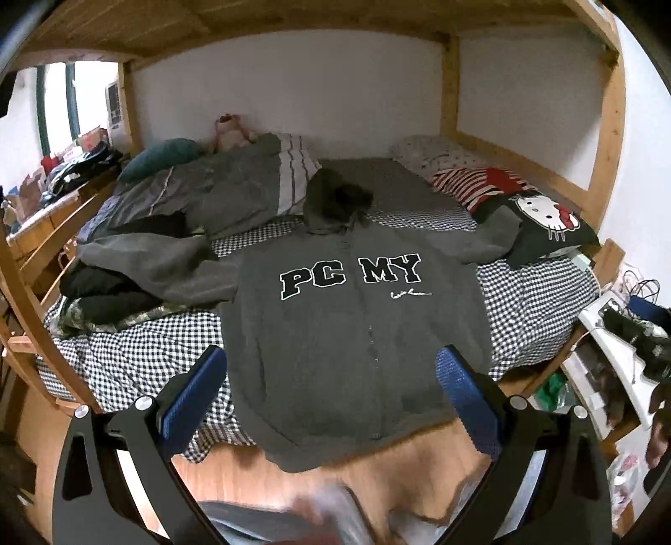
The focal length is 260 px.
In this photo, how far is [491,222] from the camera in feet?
2.202

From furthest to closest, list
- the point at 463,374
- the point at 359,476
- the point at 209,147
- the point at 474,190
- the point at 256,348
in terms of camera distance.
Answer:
1. the point at 209,147
2. the point at 474,190
3. the point at 359,476
4. the point at 256,348
5. the point at 463,374

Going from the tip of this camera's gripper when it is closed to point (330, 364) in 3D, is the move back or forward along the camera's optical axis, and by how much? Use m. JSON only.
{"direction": "forward", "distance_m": 0.308}

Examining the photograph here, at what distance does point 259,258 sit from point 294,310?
0.667 feet

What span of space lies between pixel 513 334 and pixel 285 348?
1.681 feet

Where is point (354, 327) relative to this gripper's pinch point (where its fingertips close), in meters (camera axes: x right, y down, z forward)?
(0.036, 0.059, 0.352)

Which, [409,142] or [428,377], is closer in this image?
[428,377]

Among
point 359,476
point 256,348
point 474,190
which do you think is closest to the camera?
point 256,348

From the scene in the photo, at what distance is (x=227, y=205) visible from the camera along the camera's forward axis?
2.492 feet

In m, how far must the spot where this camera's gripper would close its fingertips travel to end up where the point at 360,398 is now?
0.341

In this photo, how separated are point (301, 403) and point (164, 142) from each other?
1278mm

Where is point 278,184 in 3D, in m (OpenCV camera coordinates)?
(-0.197, -0.325, 0.832)

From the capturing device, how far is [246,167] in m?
0.951

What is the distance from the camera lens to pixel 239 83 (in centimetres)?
107.2

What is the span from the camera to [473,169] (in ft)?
3.089

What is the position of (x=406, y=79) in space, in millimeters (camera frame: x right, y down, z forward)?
(430, -1211, 1175)

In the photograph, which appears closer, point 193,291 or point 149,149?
point 193,291

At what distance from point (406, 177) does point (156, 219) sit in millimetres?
1091

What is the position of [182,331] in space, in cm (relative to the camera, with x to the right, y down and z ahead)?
(-31.6, 10.9, 45.5)

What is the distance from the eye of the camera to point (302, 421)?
0.401 meters

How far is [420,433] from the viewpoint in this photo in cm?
70.2

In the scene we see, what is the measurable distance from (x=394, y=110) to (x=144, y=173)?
1417mm

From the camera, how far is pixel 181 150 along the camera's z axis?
960 mm

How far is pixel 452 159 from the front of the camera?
103.4 cm

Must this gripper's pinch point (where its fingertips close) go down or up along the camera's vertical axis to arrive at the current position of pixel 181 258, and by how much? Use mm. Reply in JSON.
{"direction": "up", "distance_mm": 81}

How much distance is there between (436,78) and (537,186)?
95.9cm
